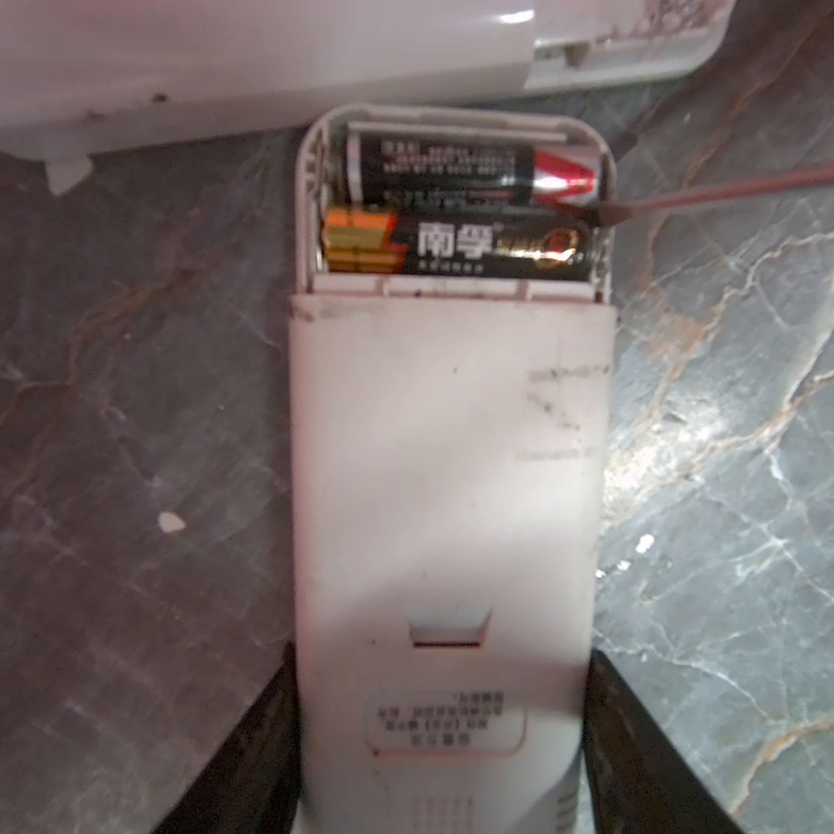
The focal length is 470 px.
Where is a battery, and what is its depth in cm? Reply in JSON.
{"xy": [484, 244], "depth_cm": 7.6}
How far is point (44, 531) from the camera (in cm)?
9.2
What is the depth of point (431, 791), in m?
0.082
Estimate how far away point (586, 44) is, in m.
0.072
